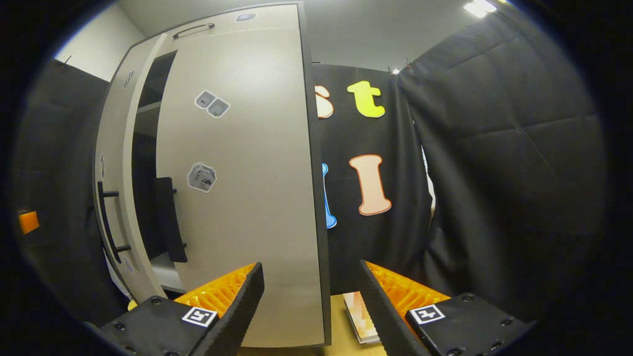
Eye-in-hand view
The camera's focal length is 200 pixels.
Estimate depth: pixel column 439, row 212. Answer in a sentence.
From the viewpoint of this photo, pixel column 439, row 212 is 84.3cm away.

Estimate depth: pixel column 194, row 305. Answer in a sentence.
From the viewpoint of this photo, pixel column 194, row 305 is 6.8cm away.

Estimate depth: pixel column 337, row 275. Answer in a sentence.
From the viewpoint of this photo, pixel column 337, row 275 is 84.2cm away.

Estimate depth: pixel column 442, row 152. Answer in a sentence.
From the viewpoint of this photo, pixel column 442, row 152 is 81.3cm away.

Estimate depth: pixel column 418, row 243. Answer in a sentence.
From the viewpoint of this photo, pixel column 418, row 243 is 88.2cm away.

